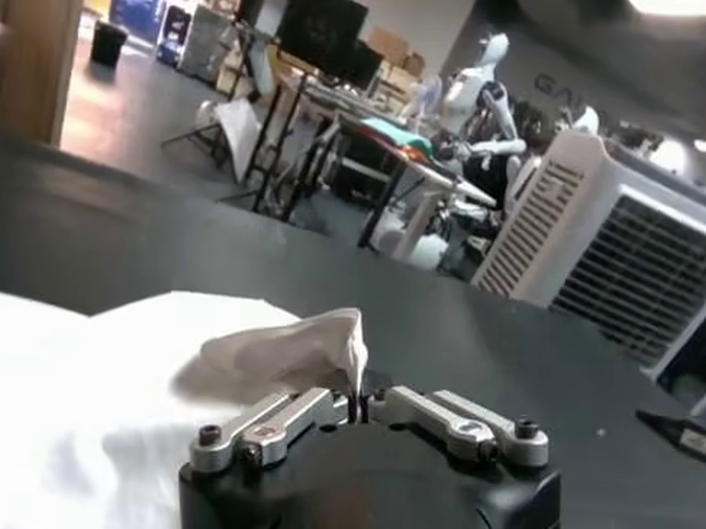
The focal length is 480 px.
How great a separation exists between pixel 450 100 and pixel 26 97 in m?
2.407

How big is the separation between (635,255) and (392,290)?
1067mm

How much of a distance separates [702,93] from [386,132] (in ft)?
21.299

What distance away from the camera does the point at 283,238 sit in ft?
2.048

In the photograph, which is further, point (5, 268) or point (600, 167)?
point (600, 167)

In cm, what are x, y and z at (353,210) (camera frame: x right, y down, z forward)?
(-0.4, -43.1, 385.5)

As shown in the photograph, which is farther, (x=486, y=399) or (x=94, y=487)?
(x=486, y=399)

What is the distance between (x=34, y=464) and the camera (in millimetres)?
225

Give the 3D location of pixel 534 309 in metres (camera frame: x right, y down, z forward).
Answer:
(0.319, 0.079, 0.853)

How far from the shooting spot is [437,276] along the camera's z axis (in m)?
0.773

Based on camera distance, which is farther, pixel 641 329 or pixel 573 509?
pixel 641 329

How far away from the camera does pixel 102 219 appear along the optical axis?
46.1cm

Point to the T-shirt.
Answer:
(292, 347)

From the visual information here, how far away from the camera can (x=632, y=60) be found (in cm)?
662.0

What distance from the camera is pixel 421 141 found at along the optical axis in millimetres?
2006

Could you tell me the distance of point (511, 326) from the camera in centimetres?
72.7

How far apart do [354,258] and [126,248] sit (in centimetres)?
31.5

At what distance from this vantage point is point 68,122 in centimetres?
284.9
